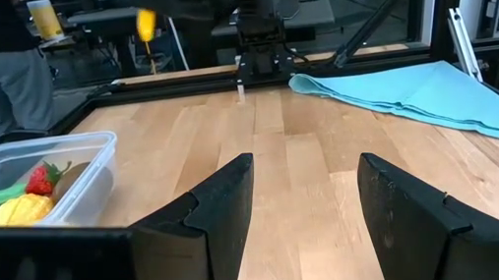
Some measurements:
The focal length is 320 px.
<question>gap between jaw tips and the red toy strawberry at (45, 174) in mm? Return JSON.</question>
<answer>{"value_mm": 371}</answer>
